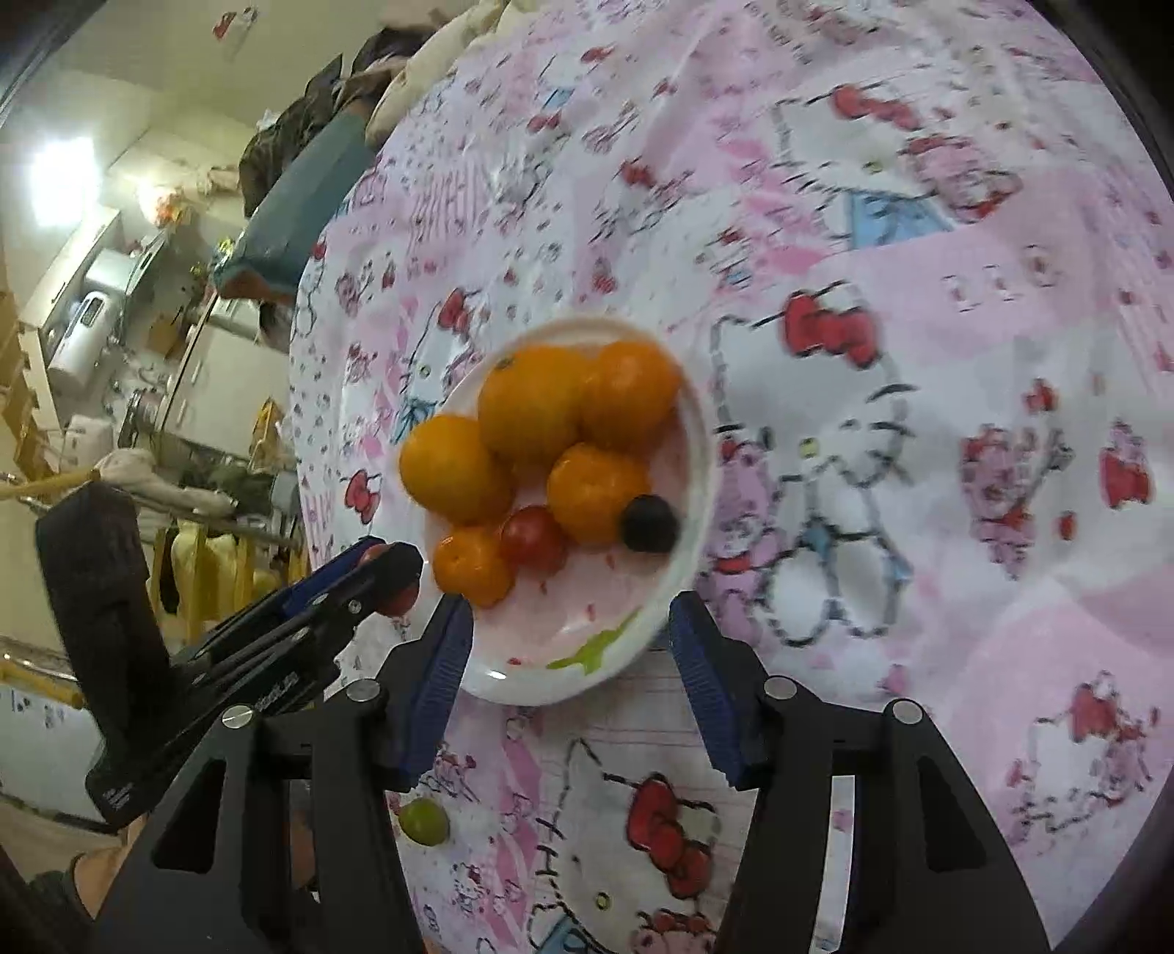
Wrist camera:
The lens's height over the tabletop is 6.2 in.
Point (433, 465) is 2.0 in above the tabletop.
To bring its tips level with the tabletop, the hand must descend 2.3 in.
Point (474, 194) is 0.7 in above the tabletop.
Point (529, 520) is 0.6 in above the tabletop.
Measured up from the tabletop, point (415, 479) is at 2.1 in.
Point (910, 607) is 0.0 in above the tabletop.
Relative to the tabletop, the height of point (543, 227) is 0.6 in.
